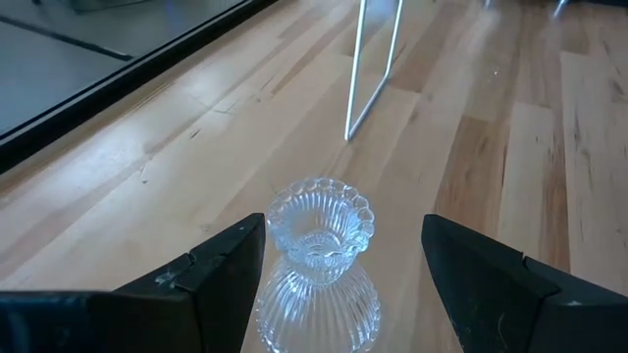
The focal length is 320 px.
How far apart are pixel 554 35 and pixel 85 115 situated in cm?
58.2

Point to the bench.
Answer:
(394, 39)

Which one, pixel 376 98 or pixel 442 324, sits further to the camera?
pixel 376 98

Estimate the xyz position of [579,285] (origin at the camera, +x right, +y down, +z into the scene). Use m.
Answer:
(0.051, 0.021, 0.061)

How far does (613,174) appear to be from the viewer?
0.826 feet

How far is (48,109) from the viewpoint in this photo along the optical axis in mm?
296

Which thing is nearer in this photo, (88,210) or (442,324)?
(442,324)

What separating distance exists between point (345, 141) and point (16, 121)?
29.9 centimetres

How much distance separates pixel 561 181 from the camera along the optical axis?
0.811 feet

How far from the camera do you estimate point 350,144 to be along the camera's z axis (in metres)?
0.28

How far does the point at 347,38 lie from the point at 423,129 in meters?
0.21

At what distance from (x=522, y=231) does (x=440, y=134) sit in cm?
11.0

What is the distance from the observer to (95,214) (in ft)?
0.77

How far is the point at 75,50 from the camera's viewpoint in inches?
91.25

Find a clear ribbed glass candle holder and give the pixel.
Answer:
(319, 257)

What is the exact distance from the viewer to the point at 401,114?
313mm

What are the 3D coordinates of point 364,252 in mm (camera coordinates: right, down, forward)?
(32, 48, 209)

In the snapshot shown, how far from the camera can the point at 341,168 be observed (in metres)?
0.26

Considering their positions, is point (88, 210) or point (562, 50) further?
point (562, 50)
